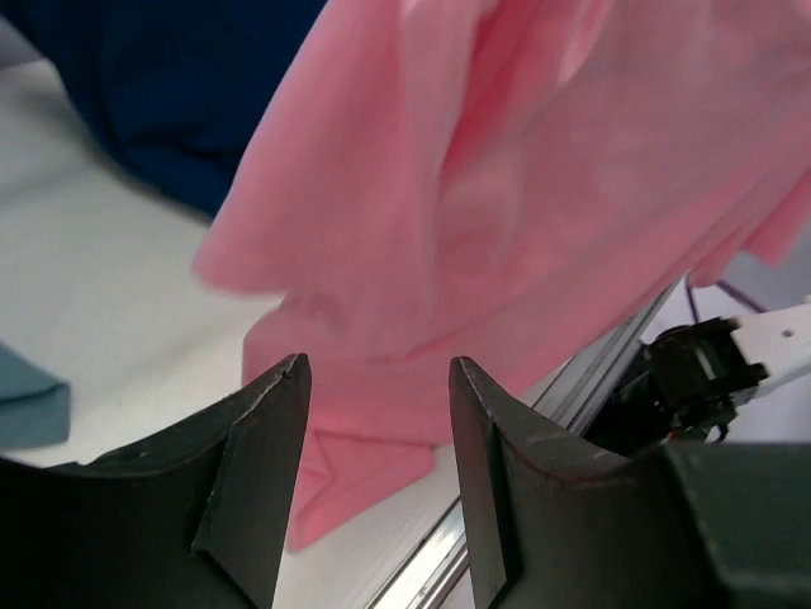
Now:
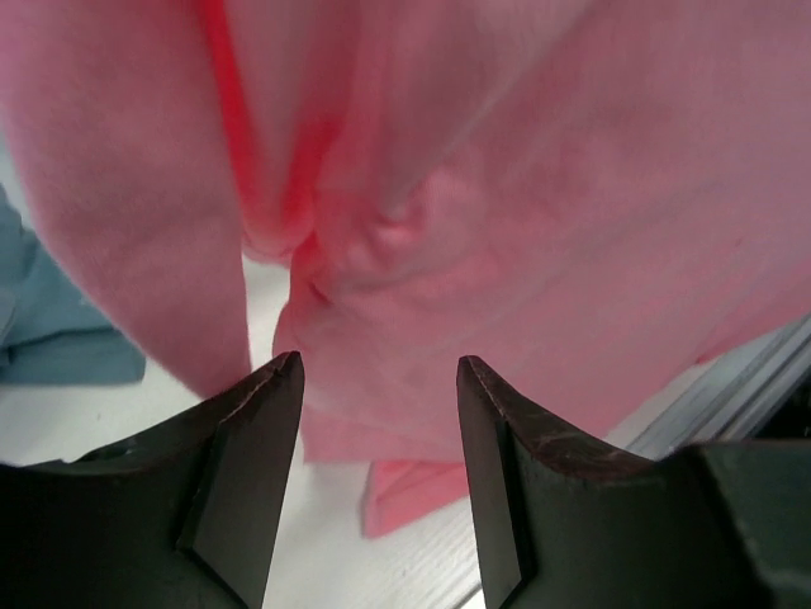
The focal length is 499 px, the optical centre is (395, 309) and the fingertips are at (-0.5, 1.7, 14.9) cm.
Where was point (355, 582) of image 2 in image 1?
[284, 593]
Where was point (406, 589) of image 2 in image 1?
[327, 593]
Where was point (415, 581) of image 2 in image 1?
[333, 586]
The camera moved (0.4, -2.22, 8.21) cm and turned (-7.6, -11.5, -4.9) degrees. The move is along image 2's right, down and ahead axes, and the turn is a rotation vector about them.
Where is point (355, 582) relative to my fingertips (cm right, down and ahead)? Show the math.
Match in image 1: (284, 593)
Lens distortion: small
Corrected for the turn = (284, 593) rotated by (7.6, 11.5, 4.9) degrees = (371, 500)
Shift in y = 500 - 582 = -82 px
Pixels from centre = 500 - 309 = 191 px
Depth = (focal length * move down - pixels from centre * move ahead) / shift = (499 * (-2.22) - 191 * 8.21) / (-82) = (-1107.78 - 1568.11) / (-82) = -2675.89 / (-82) = 32.6 cm
Right of the camera ~ -2.7 cm
Down from the camera ~ 18.0 cm
From the fingertips = (right, down, depth) - fingertips = (-2.7, 18.0, 32.6) - (-0.5, 1.7, 14.9) = (-2.2, 16.3, 17.7) cm
Would the fingertips close on that exact spot? no
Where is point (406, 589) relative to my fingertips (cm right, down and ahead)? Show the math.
Match in image 1: (327, 593)
Lens distortion: small
Corrected for the turn = (327, 593) rotated by (7.6, 11.5, 4.9) degrees = (409, 506)
Shift in y = 506 - 589 = -83 px
Pixels from centre = 506 - 309 = 197 px
Depth = (focal length * move down - pixels from centre * move ahead) / shift = (499 * (-2.22) - 197 * 8.21) / (-83) = (-1107.78 - 1617.37) / (-83) = -2725.15 / (-83) = 32.8 cm
Right of the camera = (x - centre x) * depth / focal length = (406 - 395) * 32.8 / 499 = 0.7 cm
Down from the camera = (y - centre y) * depth / focal length = (589 - 309) * 32.8 / 499 = 18.4 cm
From the fingertips = (right, down, depth) - fingertips = (0.7, 18.4, 32.8) - (-0.5, 1.7, 14.9) = (1.2, 16.7, 17.9) cm
Would the fingertips close on that exact spot? no
